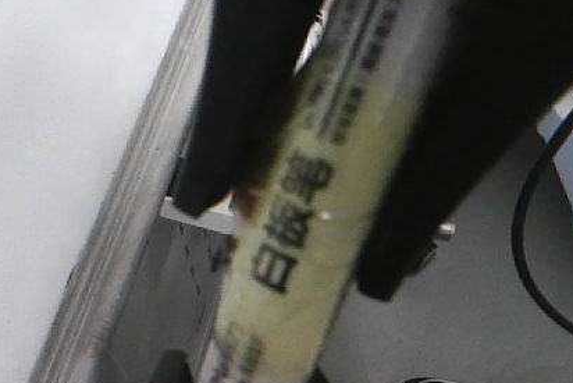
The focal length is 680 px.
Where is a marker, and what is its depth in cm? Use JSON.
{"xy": [362, 89], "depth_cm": 6.9}
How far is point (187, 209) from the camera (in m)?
0.082
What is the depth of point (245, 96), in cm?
7.2
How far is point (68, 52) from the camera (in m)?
0.218
